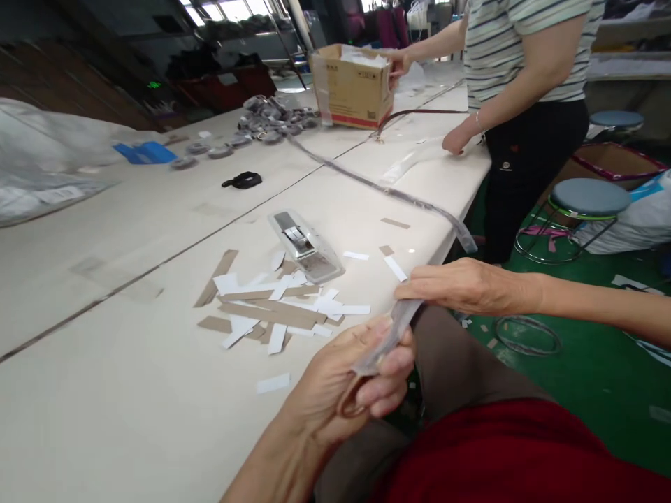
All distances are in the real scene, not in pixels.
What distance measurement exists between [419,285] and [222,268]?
53.3 cm

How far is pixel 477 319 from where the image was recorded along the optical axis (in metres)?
0.934

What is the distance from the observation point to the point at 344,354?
0.183 m

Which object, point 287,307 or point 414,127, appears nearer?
point 287,307

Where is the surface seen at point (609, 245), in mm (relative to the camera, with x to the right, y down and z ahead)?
(1408, -40, 803)

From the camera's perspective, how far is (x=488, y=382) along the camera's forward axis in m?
0.326

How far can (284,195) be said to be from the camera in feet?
2.521

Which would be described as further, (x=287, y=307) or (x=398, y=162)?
(x=398, y=162)

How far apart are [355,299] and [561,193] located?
1019 millimetres

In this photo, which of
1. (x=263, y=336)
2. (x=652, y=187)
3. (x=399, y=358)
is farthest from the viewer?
(x=652, y=187)

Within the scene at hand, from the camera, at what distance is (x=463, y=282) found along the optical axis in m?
0.166

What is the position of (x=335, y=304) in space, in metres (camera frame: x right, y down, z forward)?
(0.004, 0.130, 0.436)

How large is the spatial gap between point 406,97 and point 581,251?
152.8 cm

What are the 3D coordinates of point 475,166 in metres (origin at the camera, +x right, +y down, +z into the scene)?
(0.411, -0.346, 0.582)

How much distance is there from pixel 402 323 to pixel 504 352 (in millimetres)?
1059

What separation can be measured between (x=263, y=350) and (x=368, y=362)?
316 mm

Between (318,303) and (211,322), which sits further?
(211,322)

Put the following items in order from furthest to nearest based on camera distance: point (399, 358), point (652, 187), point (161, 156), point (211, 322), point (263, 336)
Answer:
point (161, 156) → point (652, 187) → point (211, 322) → point (263, 336) → point (399, 358)

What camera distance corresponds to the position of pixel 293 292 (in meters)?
0.491

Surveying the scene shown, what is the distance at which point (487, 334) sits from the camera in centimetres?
88.0

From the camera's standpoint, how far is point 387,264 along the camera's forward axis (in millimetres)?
460

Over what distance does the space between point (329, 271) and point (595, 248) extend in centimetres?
146.6

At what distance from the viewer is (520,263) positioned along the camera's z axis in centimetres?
98.8
